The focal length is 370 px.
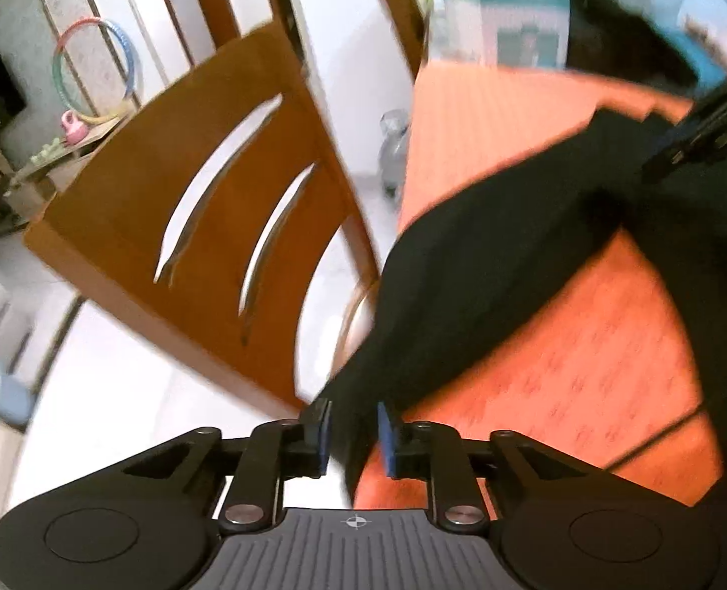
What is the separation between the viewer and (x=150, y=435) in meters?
1.018

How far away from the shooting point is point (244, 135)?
0.383 m

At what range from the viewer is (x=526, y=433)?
16.2cm

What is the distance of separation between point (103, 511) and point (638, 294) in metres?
0.273

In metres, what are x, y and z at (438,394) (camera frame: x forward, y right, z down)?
(0.185, 0.039, 0.051)

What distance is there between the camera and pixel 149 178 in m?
0.259

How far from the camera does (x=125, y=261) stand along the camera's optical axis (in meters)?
0.216

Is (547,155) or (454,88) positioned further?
(454,88)

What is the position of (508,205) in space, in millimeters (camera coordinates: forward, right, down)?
(241, 100, -63)

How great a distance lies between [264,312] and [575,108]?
1.435 ft

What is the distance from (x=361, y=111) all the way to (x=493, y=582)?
4.655ft

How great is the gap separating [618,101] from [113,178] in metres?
0.572

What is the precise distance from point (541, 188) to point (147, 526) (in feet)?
0.937

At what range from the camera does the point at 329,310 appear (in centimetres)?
117.8

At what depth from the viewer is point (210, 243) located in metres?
0.330

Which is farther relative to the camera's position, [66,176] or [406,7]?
[66,176]

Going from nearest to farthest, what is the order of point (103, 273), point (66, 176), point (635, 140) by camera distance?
point (103, 273) < point (635, 140) < point (66, 176)

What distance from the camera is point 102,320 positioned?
4.605ft

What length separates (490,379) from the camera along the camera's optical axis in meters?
0.184

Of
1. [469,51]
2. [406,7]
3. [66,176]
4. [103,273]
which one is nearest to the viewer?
[103,273]

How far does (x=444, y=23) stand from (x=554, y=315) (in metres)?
0.760

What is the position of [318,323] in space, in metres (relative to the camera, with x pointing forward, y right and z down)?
(1.153, -0.138, 0.088)

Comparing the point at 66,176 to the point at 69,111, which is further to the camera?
the point at 66,176
